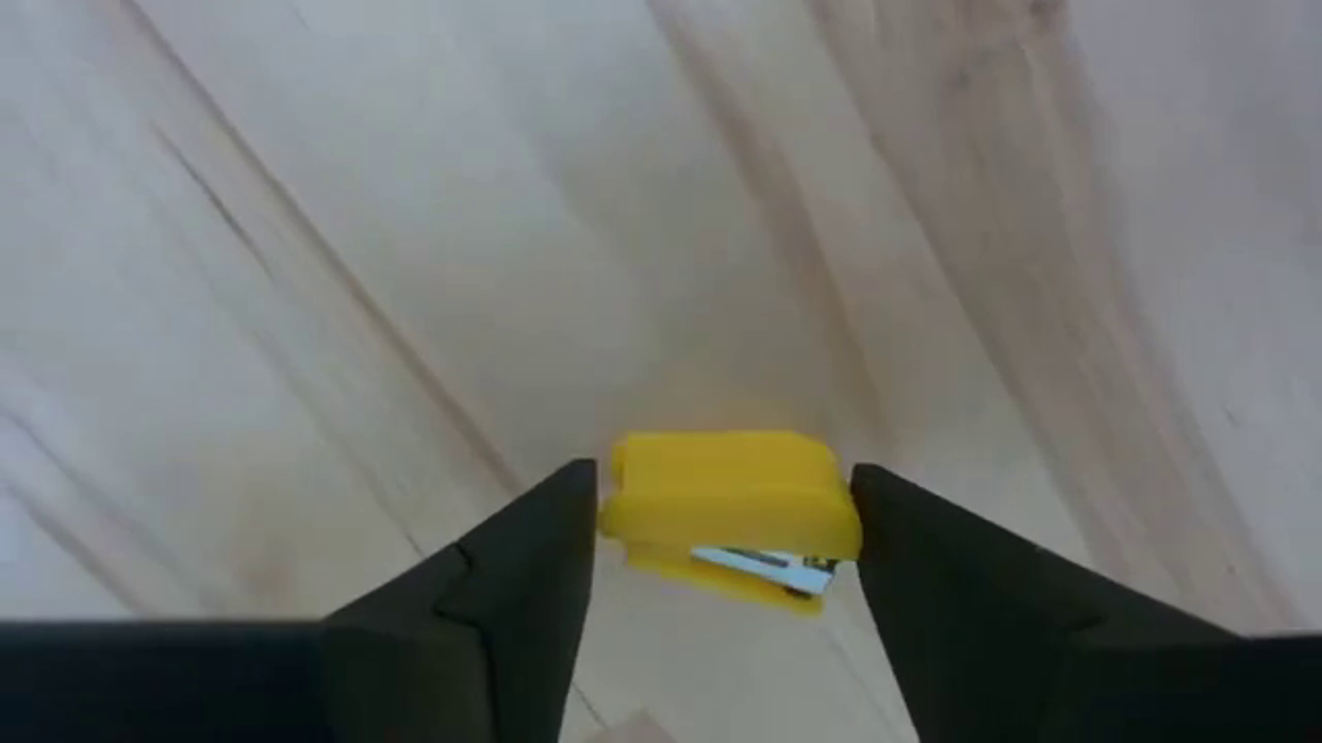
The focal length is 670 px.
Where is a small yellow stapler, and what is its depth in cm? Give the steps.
Location: (728, 496)
Endpoints: (714, 589), (754, 431)
Apparent size = sqrt((754 - 714)**2 + (589 - 431)**2) = 163 px
Real size ~ 2.4 cm
Depth = focal length * real size / apparent size = 670 * 2.4 / 163 = 9.9 cm
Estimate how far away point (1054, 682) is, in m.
0.059
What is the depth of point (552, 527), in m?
0.080
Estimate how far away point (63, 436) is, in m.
0.104
